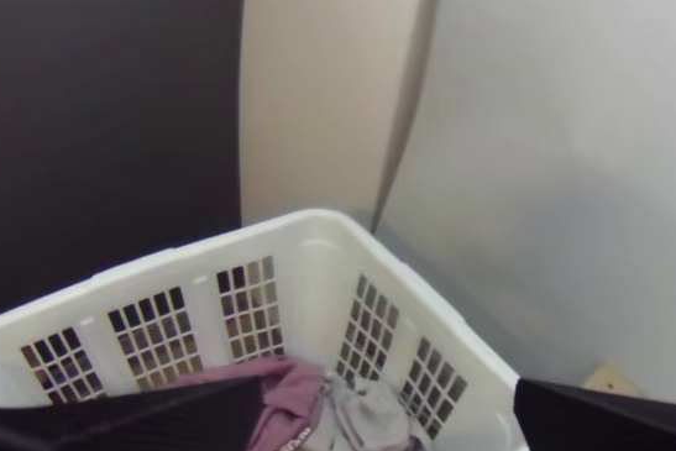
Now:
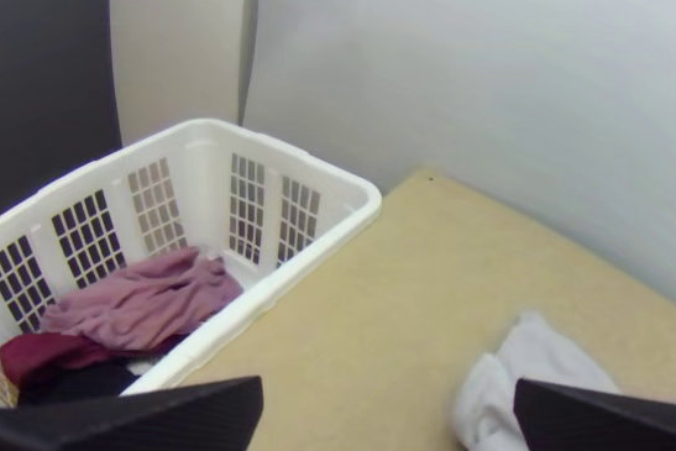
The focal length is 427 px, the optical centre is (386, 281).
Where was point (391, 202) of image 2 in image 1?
hidden
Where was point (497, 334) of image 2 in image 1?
out of view
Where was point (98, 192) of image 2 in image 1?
[173, 289]
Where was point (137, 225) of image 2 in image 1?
[223, 329]
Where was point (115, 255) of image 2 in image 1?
[190, 358]
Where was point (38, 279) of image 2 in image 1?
[88, 373]
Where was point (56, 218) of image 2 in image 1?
[114, 313]
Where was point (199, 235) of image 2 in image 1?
[301, 348]
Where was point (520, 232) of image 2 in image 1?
out of view
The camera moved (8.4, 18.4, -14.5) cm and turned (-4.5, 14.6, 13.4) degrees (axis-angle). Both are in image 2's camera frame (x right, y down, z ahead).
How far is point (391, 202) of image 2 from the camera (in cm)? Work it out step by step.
In image 1: hidden, so can't triangulate
Depth by eye ~ 55.4 cm
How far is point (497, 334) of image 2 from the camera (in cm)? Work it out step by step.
In image 1: out of view, so can't triangulate
Depth by eye ~ 42.2 cm
